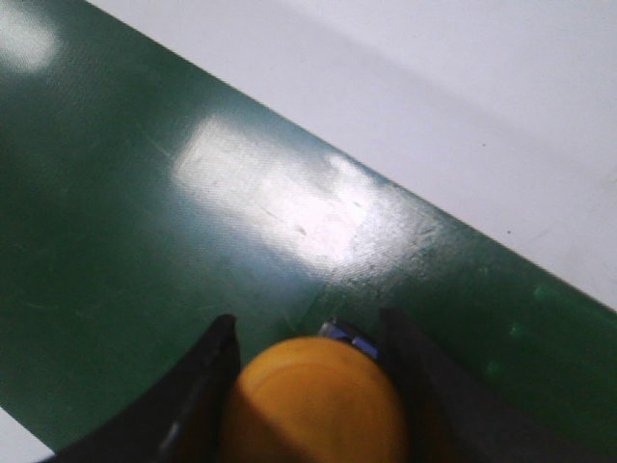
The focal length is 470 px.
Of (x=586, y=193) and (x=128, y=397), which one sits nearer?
(x=128, y=397)

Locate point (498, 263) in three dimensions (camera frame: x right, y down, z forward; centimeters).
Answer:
(6.6, 1.5, 16.4)

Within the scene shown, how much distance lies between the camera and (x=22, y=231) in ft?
0.625

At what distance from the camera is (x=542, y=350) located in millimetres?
158

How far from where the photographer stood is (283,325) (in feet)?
0.559

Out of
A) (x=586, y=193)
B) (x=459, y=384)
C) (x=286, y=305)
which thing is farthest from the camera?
(x=586, y=193)

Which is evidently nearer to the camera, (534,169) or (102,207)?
(102,207)

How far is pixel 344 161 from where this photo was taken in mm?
177

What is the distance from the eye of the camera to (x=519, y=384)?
0.516ft

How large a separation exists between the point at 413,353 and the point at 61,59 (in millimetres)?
190

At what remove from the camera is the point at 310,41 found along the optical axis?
266 millimetres

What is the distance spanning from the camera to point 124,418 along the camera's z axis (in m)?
0.073

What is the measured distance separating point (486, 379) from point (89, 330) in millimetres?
143

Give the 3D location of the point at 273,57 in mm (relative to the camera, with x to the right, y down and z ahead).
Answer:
(-18, -91, 266)

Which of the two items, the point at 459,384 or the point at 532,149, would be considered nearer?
the point at 459,384

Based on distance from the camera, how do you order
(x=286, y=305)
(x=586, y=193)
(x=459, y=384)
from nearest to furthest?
(x=459, y=384), (x=286, y=305), (x=586, y=193)

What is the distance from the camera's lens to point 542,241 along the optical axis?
23.1 centimetres

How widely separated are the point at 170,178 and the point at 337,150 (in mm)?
66

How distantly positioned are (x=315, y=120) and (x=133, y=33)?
9.9 cm

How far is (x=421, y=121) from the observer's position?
0.250 m

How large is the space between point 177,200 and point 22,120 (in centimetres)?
7.8

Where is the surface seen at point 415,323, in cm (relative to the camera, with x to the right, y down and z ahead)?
(3.8, 3.6, 16.5)

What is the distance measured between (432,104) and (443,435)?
209mm
